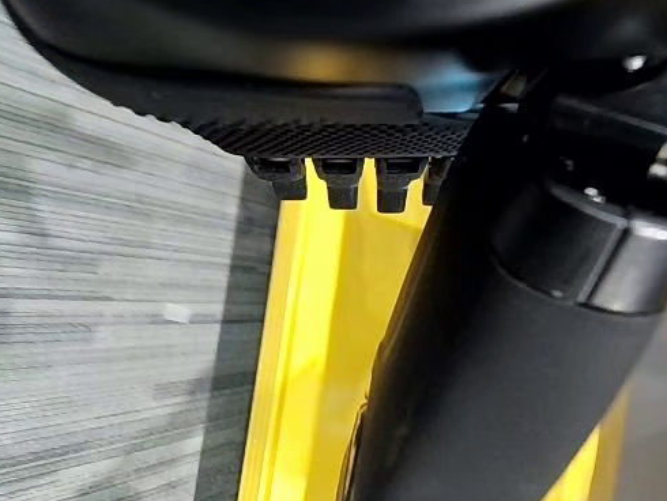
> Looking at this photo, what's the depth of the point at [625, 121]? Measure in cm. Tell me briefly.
From the lens, the point at [625, 121] is about 5.5 centimeters away.
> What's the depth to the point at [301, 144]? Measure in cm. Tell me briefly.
Seen from the camera, the point at [301, 144] lies at a depth of 9.7 centimeters.
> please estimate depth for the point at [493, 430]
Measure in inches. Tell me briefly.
In this image, the depth of the point at [493, 430] is roughly 3.0 inches.
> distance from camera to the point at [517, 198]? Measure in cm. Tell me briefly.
The range from the camera to the point at [517, 198] is 5.9 centimeters.
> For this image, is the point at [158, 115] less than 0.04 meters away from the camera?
no
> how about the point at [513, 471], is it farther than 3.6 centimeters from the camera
yes
